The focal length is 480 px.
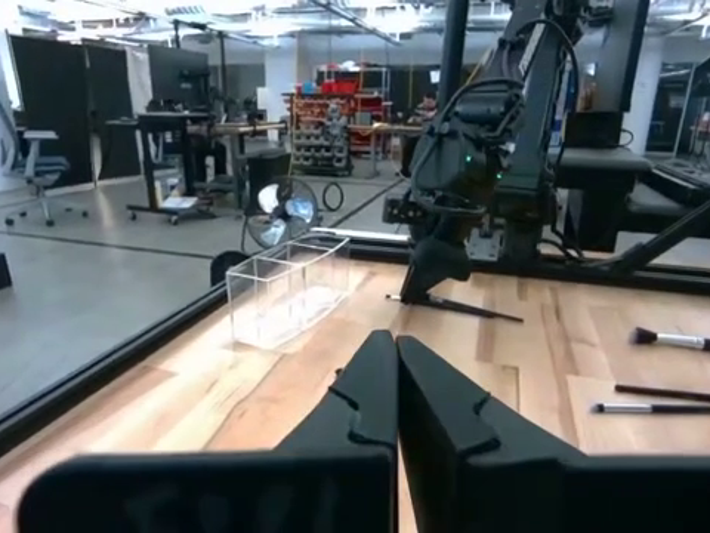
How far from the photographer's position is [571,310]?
0.450m

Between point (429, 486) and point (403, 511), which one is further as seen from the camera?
point (403, 511)

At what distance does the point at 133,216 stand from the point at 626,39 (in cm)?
325.9

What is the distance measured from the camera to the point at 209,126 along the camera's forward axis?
3525mm

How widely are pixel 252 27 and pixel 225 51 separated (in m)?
0.285

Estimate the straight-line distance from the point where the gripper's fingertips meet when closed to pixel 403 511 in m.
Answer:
0.186

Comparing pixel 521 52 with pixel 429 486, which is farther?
pixel 521 52

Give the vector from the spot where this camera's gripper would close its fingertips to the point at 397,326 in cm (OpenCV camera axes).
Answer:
(2.7, 3.4, 31.9)

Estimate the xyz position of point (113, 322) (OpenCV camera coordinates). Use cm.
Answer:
(-106.3, 24.4, 209.8)

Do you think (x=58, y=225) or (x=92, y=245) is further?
(x=58, y=225)

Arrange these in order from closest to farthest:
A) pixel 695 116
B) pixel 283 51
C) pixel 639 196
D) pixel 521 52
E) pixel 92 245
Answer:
pixel 521 52, pixel 639 196, pixel 92 245, pixel 695 116, pixel 283 51

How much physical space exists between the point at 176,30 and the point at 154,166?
42.15 inches

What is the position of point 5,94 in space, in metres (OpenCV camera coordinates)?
(-2.713, -1.336, 3.695)

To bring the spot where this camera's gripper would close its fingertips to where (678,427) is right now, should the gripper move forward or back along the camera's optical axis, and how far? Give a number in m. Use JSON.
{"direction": "forward", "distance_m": 0.199}

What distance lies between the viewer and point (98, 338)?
1973mm

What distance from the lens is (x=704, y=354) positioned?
37.9cm

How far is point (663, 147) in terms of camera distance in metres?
3.307

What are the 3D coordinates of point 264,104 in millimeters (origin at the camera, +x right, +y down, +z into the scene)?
(-747, -1332, 3950)

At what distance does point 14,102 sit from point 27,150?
36.0 cm

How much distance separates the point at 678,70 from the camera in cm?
321.7

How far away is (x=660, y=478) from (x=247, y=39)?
432.7 cm

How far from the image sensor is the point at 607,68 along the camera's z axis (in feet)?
3.047

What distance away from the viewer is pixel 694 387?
1.128 feet

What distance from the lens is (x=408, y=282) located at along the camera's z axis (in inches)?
18.79

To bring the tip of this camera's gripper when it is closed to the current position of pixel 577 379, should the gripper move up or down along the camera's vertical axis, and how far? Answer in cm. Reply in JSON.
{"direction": "down", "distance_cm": 6.5}

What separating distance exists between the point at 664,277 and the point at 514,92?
0.824 ft

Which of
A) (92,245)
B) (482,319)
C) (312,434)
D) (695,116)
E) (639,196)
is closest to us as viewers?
(312,434)
